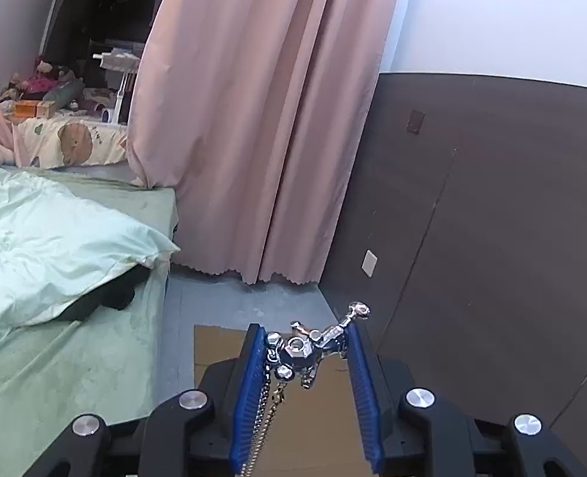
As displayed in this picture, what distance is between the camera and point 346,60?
151.9 cm

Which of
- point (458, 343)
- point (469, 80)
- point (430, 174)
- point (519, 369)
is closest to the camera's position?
point (519, 369)

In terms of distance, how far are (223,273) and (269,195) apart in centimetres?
54.5

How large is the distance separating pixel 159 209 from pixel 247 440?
1.331 m

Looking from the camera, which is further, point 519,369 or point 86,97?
point 86,97

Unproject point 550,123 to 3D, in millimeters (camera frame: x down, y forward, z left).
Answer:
(-305, 744, -670)

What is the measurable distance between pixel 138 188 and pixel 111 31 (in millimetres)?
1358

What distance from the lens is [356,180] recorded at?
177.1 cm

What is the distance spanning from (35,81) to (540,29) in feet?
8.760

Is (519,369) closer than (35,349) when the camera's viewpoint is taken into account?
No

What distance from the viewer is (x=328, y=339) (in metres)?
0.119

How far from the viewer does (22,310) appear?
1.766 feet

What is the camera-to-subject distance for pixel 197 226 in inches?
65.41

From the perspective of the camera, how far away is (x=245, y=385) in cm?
9.0

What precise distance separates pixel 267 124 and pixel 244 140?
12.9 centimetres

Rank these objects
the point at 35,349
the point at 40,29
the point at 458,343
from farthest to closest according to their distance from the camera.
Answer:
the point at 40,29, the point at 458,343, the point at 35,349

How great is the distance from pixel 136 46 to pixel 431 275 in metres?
2.361

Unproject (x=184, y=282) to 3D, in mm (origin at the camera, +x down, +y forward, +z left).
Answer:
(218, 1743, 542)

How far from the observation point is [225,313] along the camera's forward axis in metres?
1.599

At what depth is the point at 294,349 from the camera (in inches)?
4.56

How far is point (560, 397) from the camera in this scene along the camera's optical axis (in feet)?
1.981

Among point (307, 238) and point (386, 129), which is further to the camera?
point (307, 238)

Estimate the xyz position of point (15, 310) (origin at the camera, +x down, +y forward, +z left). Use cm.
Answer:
(13.6, 52.7, 52.7)
